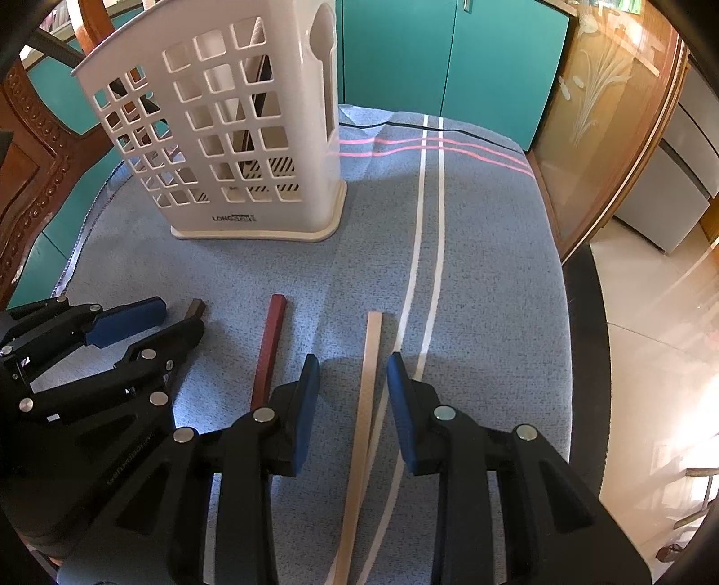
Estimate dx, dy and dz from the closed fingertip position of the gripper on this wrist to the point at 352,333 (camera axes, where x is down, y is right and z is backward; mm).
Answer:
(-14, -3, -19)

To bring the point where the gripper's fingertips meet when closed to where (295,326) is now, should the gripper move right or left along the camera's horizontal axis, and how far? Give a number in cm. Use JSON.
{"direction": "left", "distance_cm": 3.5}

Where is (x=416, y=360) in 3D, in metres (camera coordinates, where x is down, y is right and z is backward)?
(0.035, 0.032, -0.139)

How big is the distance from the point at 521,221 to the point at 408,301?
118 mm

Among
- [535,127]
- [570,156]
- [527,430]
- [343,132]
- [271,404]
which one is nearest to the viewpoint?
[527,430]

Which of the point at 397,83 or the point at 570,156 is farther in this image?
the point at 397,83

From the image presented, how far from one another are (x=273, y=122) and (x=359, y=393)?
0.13m

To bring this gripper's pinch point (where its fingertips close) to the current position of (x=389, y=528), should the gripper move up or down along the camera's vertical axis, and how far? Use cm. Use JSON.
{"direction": "down", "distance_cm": 7.6}

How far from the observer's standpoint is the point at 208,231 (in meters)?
0.18

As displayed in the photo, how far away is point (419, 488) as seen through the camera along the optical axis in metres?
0.10

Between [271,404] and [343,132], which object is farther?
[343,132]

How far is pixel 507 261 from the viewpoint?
0.17m

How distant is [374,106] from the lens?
39.83 inches

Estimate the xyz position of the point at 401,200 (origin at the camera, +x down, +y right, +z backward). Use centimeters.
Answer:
(-6.7, 3.3, -19.3)

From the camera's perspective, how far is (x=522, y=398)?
12.1 centimetres

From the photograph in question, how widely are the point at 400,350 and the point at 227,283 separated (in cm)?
11.6

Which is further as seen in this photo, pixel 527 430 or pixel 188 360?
pixel 188 360

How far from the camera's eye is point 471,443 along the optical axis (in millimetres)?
64

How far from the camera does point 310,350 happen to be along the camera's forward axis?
145 mm

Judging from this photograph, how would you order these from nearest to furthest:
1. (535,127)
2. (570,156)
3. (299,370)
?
(299,370)
(570,156)
(535,127)

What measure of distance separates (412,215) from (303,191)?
80mm

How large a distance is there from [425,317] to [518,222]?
113mm

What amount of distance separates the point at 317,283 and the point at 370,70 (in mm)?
1133

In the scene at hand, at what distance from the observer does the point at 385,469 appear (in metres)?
0.11

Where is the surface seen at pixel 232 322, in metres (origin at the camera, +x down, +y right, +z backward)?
(0.018, -0.074, -0.153)

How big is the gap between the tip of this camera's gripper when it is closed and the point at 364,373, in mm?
5

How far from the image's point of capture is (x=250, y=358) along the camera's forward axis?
14.2cm
